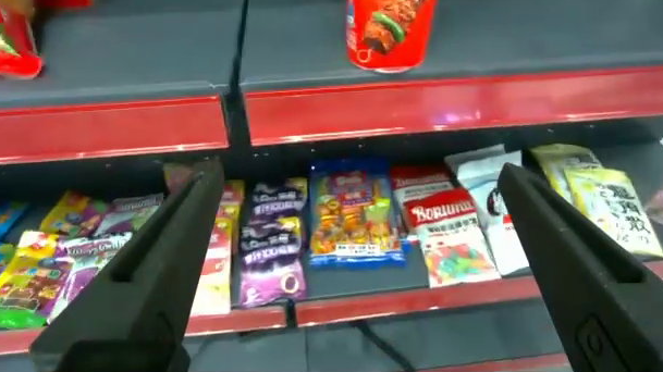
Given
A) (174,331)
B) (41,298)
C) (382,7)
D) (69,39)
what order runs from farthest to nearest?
(41,298), (69,39), (382,7), (174,331)

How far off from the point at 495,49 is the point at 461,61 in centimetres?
3.8

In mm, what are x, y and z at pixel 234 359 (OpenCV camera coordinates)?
(-237, 427, 876)

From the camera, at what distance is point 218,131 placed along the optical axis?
0.270 metres

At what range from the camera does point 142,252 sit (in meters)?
0.086

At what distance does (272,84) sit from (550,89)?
0.700 feet

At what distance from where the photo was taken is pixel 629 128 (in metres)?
0.766

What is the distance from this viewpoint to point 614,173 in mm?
720

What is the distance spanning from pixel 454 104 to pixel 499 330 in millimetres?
860

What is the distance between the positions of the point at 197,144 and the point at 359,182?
44.0 centimetres

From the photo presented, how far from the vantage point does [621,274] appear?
0.259ft

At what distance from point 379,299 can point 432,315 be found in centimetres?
44.4

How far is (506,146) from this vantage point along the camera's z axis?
0.771m

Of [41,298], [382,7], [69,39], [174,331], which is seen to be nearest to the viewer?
[174,331]

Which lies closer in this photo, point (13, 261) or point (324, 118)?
point (324, 118)

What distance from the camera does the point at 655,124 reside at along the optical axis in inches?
30.15

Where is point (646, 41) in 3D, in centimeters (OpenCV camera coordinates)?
(25.9, -11.9, 29.2)

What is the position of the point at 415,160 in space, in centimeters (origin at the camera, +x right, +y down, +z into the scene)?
(17.9, -5.3, 76.2)

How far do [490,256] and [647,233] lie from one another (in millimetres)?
299

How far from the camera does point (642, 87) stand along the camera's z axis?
28.1cm

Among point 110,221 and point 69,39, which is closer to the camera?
point 69,39

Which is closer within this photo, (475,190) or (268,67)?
(268,67)

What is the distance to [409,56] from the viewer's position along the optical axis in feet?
0.868
